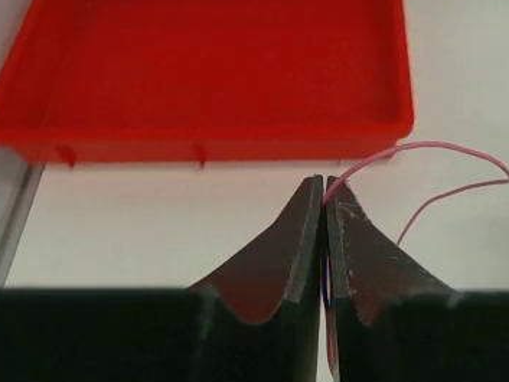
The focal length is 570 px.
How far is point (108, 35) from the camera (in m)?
0.722
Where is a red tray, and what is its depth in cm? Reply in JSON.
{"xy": [255, 51], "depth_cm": 69.4}
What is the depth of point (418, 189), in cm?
58.2
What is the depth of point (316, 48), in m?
0.692
